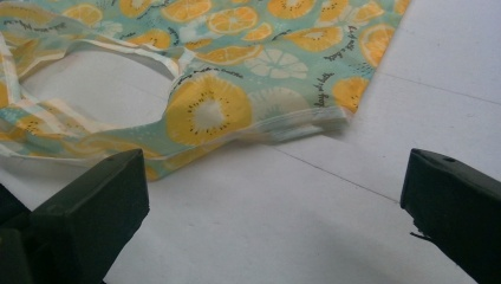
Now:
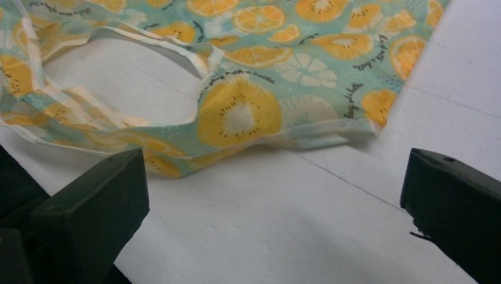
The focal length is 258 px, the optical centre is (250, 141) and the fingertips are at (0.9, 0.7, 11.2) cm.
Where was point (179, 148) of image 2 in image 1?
[151, 149]
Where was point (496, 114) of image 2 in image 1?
[467, 92]
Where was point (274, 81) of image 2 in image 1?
[243, 75]
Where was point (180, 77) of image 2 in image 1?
[156, 82]
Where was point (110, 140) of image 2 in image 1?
[87, 148]
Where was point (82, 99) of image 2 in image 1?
[58, 111]
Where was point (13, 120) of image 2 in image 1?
out of view
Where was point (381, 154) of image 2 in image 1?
[355, 140]
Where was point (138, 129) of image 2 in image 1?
[108, 132]
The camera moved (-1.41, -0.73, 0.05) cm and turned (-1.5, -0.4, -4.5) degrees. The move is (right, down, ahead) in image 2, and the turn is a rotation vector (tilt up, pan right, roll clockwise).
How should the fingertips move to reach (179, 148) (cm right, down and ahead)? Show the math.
Match in image 1: (151, 149)
Lens distortion: small
Corrected for the turn = (151, 149) rotated by (1.5, 0.4, 4.5) degrees = (153, 135)
Disparity in x = 153 - 179 = -26 px
Pixels from centre = 153 - 250 = -97 px
Depth = (focal length · move right - pixels from centre · move ahead) / disparity = (258 · (-1.41) - (-97) · 0.05) / (-26) = (-363.78 - (-4.85)) / (-26) = -358.93 / (-26) = 13.8 cm
Right of the camera = (x - centre x) · depth / focal length = (179 - 250) · 13.8 / 258 = -3.8 cm
Down from the camera = (y - centre y) · depth / focal length = (148 - 141) · 13.8 / 258 = 0.4 cm
From the fingertips = (right, down, depth) - fingertips = (-3.8, 0.4, 13.8) - (0.9, 0.7, 11.2) = (-4.7, -0.3, 2.6) cm
Would the fingertips close on that exact spot? no
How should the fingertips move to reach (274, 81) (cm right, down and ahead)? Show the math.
Match in image 1: (243, 75)
Lens distortion: small
Corrected for the turn = (243, 75) rotated by (1.5, 0.4, 4.5) degrees = (250, 67)
Disparity in x = 250 - 274 = -24 px
Pixels from centre = 250 - 250 = 0 px
Depth = (focal length · move right - pixels from centre · move ahead) / disparity = (258 · (-1.41) - 0 · 0.05) / (-24) = (-363.78 - 0) / (-24) = -363.78 / (-24) = 15.2 cm
Right of the camera = (x - centre x) · depth / focal length = (274 - 250) · 15.2 / 258 = 1.4 cm
Down from the camera = (y - centre y) · depth / focal length = (81 - 141) · 15.2 / 258 = -3.5 cm
From the fingertips = (right, down, depth) - fingertips = (1.4, -3.5, 15.2) - (0.9, 0.7, 11.2) = (0.5, -4.2, 4.0) cm
Would the fingertips close on that exact spot? no
